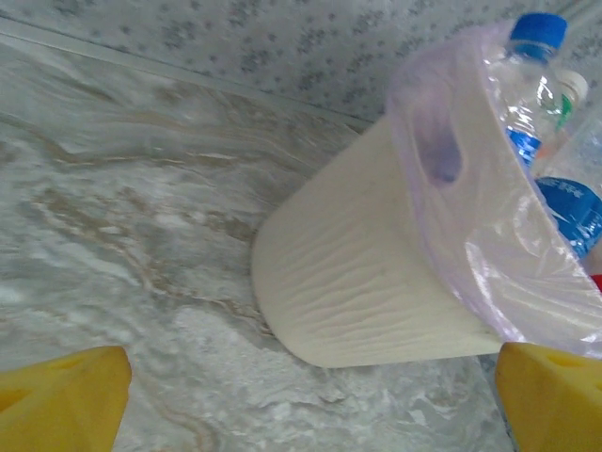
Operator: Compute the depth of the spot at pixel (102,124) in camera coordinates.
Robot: about 0.378 m
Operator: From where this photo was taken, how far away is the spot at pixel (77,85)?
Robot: about 0.378 m
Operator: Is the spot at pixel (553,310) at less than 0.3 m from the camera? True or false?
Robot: true
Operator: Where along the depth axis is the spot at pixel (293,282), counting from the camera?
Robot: about 0.357 m
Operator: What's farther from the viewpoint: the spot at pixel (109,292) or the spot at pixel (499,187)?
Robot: the spot at pixel (109,292)
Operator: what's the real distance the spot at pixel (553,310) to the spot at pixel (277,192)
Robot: about 0.360 m
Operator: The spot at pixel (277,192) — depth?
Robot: about 0.507 m
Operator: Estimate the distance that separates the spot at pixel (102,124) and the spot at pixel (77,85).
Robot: about 0.049 m
